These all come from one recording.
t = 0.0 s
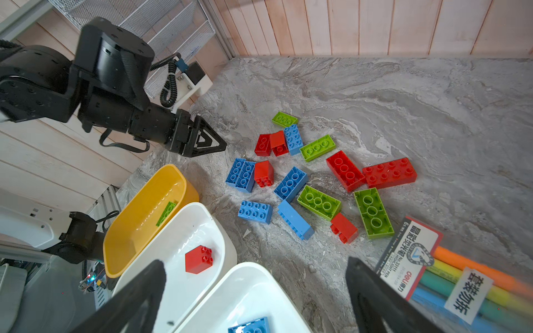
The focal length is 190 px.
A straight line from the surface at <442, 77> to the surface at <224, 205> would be 490 mm long.
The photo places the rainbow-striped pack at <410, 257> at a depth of 230 mm.
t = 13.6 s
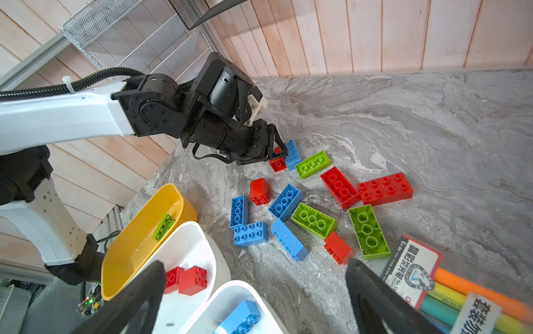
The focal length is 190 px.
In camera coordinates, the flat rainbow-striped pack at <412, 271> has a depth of 215 mm.
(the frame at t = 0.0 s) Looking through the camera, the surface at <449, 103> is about 318 mm away.
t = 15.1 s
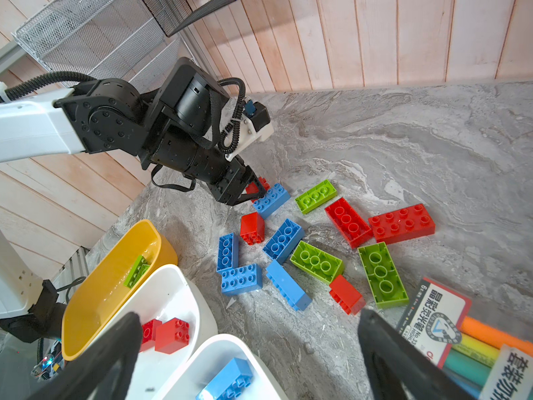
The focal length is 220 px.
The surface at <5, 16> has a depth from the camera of 466 mm.
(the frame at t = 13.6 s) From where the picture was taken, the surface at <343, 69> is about 530 mm away.
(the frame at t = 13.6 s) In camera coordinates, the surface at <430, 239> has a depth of 236 mm.
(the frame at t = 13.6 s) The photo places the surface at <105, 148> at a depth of 685 mm.
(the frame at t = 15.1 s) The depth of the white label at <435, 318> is 233 mm.
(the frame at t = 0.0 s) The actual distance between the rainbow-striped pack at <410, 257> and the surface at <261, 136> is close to 330 mm.
